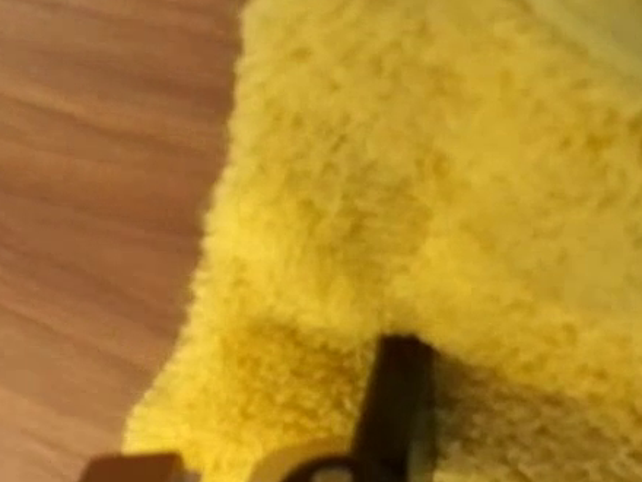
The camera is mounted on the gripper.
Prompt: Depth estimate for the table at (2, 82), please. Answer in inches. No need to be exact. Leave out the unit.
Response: 8

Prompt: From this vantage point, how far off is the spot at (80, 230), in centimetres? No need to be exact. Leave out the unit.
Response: 22

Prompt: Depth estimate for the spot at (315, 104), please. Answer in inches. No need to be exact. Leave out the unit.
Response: 6

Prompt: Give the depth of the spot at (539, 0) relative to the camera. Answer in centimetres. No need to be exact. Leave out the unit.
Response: 13

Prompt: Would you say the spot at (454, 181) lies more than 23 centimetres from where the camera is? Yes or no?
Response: No.

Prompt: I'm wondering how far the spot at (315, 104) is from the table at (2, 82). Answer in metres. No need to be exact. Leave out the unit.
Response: 0.08

